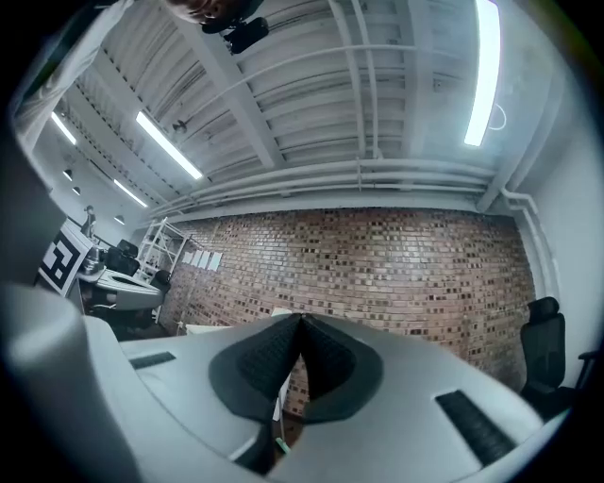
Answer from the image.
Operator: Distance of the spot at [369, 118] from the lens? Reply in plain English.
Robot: The spot at [369, 118] sits 43.5 inches from the camera.
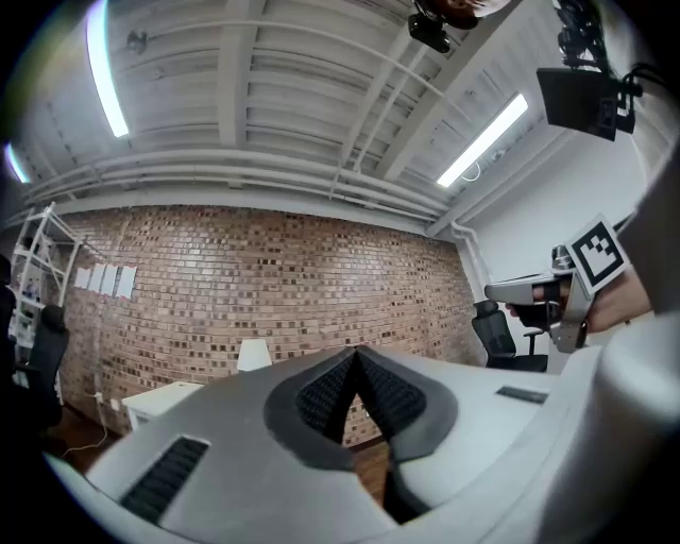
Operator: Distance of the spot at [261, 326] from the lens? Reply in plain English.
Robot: The spot at [261, 326] sits 42.4 inches from the camera.
